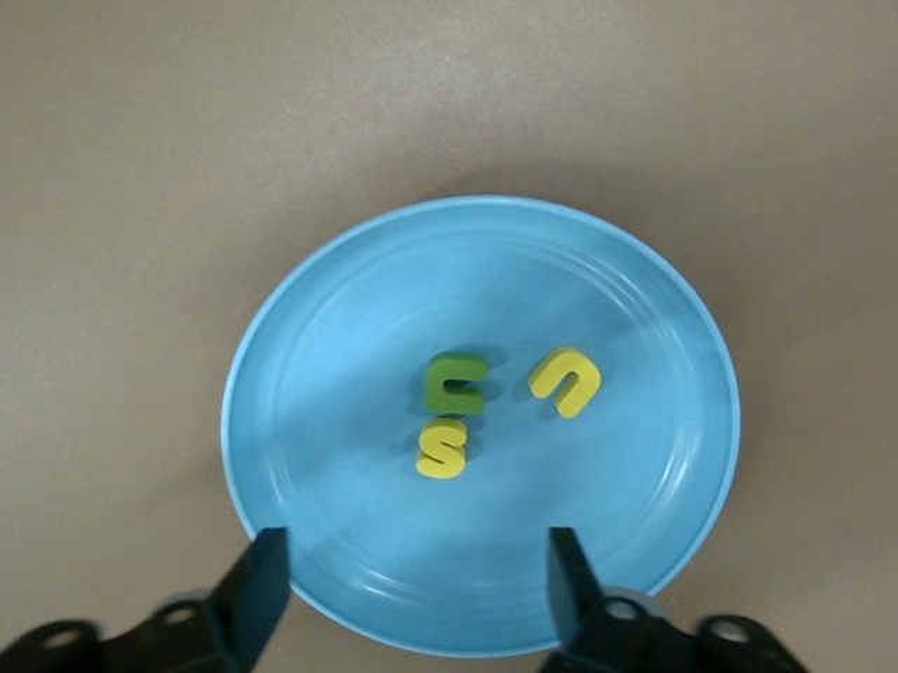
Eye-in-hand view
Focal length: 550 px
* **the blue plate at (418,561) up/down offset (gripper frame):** down 4.0 cm
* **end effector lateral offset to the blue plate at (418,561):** left 0.5 cm
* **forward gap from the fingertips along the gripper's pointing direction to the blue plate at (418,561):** 7.0 cm
